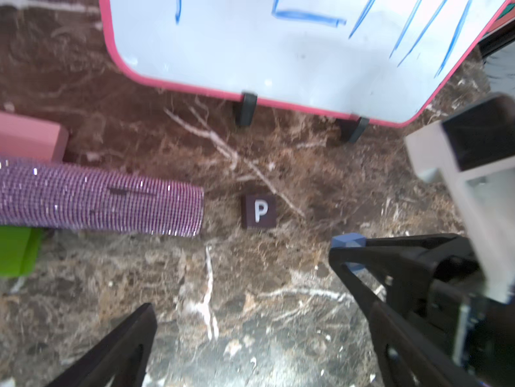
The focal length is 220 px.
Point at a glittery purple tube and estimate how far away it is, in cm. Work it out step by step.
Pixel: (7, 192)
Edges: (76, 228), (80, 167)
Size in pixels = sqrt((80 - 76)^2 + (228 - 167)^2) = 61 px
Actual size: about 3.7 cm
Distance = focal length * actual size / size in pixels = 220 * 3.7 / 61 = 13.3 cm
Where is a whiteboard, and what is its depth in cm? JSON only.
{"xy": [339, 57], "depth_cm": 20.5}
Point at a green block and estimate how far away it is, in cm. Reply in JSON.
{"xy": [10, 243], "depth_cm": 13.4}
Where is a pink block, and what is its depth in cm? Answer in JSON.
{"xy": [3, 133], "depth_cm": 14.2}
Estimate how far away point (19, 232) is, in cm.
13.7
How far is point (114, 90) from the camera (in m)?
0.185
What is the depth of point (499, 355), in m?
0.093
